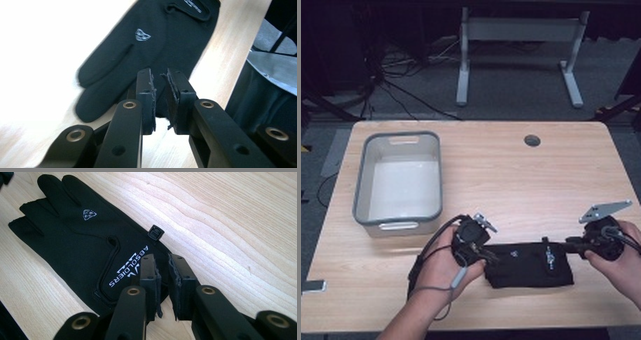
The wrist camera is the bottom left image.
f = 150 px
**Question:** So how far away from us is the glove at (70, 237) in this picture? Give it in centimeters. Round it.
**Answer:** Approximately 16 cm.

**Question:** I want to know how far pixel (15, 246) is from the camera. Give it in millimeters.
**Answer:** Approximately 197 mm.

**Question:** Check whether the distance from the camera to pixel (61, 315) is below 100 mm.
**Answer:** No.

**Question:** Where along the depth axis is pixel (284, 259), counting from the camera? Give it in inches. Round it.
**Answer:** Approximately 7 in.

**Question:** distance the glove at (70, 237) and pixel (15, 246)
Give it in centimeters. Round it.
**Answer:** Approximately 10 cm.

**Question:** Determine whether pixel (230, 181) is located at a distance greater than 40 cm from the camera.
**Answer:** No.

